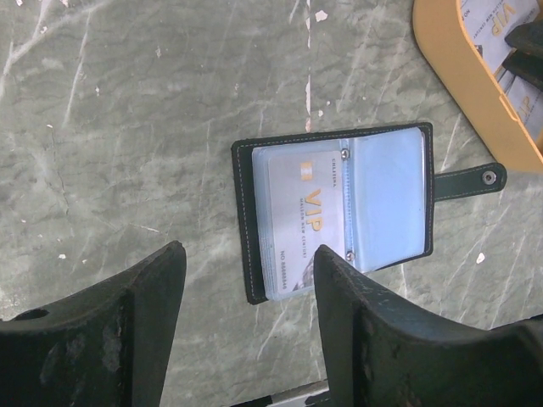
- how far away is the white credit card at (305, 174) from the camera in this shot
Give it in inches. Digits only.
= 9.0
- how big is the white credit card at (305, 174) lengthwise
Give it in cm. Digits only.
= 8.5
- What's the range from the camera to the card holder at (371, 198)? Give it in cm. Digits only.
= 25.3
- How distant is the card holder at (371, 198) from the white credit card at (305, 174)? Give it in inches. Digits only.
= 2.2
